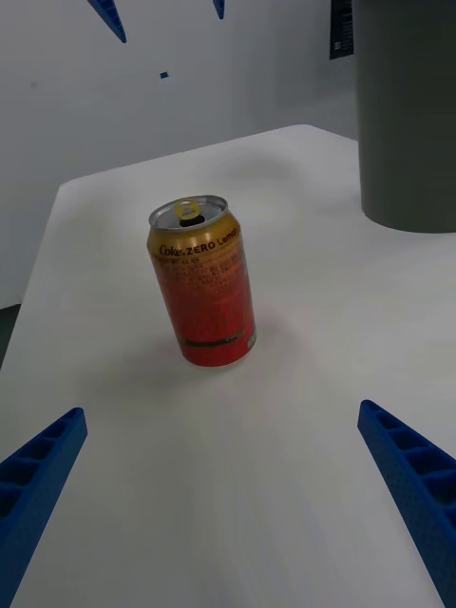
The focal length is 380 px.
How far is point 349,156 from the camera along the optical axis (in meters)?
0.683

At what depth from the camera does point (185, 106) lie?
1.383 meters

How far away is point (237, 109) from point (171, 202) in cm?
135.9

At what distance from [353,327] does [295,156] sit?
0.524m

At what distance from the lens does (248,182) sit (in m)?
0.645

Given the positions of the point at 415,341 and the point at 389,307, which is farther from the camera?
the point at 389,307

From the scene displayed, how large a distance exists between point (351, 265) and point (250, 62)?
1.281 metres

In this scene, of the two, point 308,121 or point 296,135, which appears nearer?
point 296,135

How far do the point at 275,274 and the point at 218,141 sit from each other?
4.093ft

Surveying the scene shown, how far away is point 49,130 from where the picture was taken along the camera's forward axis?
1.315 metres

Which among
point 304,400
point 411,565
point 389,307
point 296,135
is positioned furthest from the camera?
point 296,135

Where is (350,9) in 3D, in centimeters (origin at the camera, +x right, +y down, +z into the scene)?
(41.8, -98.6, 122.4)

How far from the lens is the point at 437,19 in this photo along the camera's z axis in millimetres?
301

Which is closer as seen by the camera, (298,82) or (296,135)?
(296,135)

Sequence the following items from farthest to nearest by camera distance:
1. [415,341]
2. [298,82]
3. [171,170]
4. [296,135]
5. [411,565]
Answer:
[298,82]
[296,135]
[171,170]
[415,341]
[411,565]

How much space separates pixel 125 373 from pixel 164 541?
0.446ft

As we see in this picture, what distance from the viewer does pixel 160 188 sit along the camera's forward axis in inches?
26.80

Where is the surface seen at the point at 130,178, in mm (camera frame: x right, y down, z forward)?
(-191, -263, 761)

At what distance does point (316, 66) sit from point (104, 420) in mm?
1583

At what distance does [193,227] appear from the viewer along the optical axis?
0.758 feet

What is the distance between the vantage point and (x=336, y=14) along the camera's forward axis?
122.9 centimetres

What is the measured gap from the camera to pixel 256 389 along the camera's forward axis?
0.899ft

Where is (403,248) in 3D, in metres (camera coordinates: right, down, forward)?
(0.195, -0.064, 0.405)
